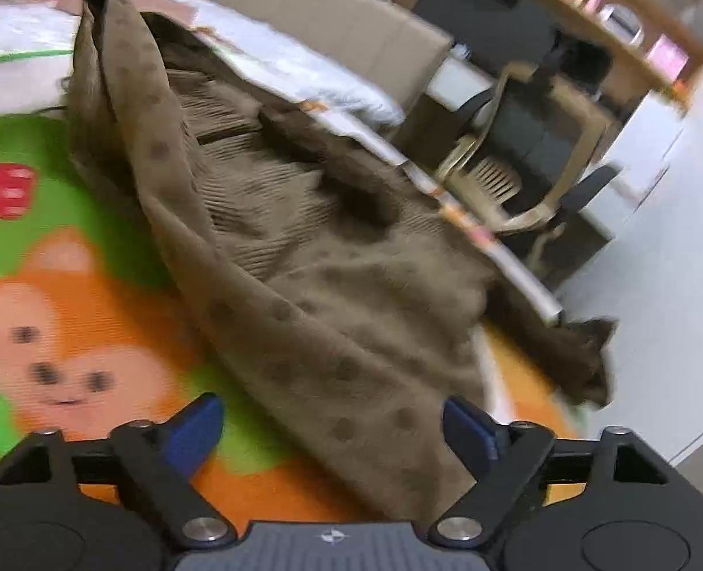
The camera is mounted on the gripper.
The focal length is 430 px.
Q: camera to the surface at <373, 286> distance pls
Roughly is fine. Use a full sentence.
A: From the lens, the surface at <373, 286> is about 10 inches away.
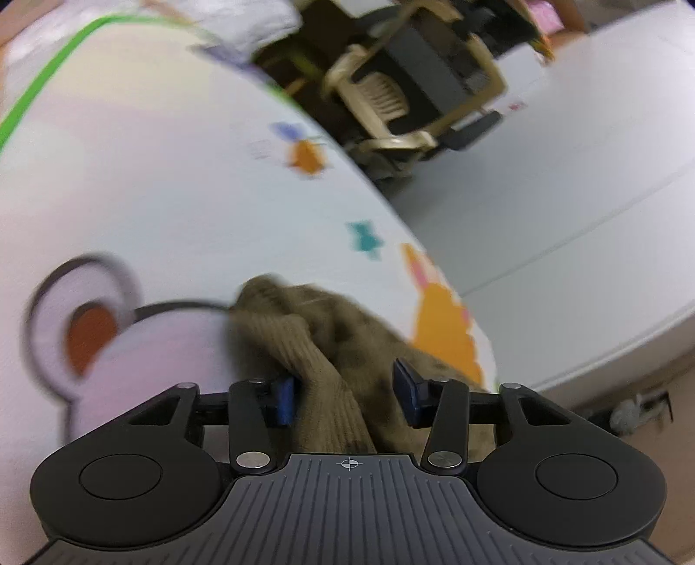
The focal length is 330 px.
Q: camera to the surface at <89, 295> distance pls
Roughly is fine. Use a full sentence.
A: From the lens, the surface at <89, 295> is about 4 inches away.
